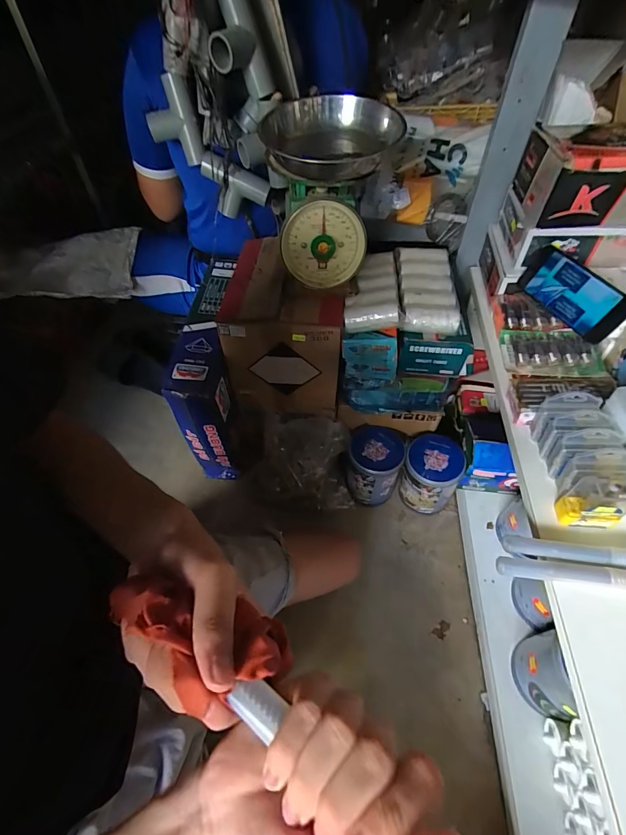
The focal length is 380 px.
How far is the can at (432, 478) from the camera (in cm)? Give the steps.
Endpoints: (432, 433), (432, 514)
Physical size ≈ 17.4 cm
Size in the image = 514 − 433 = 81 px
Distance from the camera = focal length × physical size ÷ size in the image = 380 × 17.4 ÷ 81 = 81.6 cm
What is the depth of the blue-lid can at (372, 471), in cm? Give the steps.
Endpoints: (375, 426), (375, 506)
Physical size ≈ 17.7 cm
Size in the image = 506 − 426 = 80 px
Distance from the camera = focal length × physical size ÷ size in the image = 380 × 17.7 ÷ 80 = 84.1 cm
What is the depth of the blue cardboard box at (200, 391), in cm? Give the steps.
Endpoints: (184, 326), (221, 480)
Physical size ≈ 33.5 cm
Size in the image = √((221 − 184)² + (480 − 326)²) = 158 px
Distance from the camera = focal length × physical size ÷ size in the image = 380 × 33.5 ÷ 158 = 80.6 cm
